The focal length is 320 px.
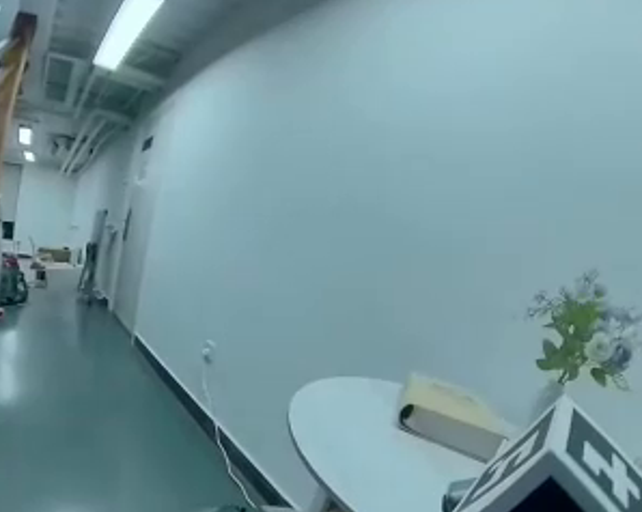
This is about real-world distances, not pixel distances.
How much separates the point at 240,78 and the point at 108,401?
6.303 ft

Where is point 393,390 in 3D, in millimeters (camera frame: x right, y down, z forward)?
(151, 255, 612)

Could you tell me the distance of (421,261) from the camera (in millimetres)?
897

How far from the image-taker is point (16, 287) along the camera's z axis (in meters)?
2.314

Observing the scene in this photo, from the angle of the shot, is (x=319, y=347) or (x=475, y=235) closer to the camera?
(x=475, y=235)

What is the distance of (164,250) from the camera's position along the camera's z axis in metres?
2.066

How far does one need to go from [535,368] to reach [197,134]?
83.04 inches

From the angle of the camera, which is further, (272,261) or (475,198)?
(272,261)

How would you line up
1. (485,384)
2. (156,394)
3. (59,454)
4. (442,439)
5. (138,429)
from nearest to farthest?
(442,439) < (485,384) < (59,454) < (138,429) < (156,394)

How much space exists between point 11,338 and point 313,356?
7.167ft

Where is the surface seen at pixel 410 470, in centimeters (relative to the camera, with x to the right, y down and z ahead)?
(11.7, 23.8, 33.0)

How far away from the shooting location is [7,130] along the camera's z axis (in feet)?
4.971

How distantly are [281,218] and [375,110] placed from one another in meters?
0.511

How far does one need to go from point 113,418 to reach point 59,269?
3.052 metres

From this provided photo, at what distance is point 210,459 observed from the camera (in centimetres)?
116.2

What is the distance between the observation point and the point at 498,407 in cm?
67.5

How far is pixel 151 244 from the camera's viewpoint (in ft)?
7.408

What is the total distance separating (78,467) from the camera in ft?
2.620

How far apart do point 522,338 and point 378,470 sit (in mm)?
541

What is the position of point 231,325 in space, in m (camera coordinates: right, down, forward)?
(-0.393, 0.304, 1.396)

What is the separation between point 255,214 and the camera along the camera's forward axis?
1435mm

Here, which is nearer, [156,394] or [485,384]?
[485,384]

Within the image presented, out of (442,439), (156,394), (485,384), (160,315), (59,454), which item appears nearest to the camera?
(442,439)
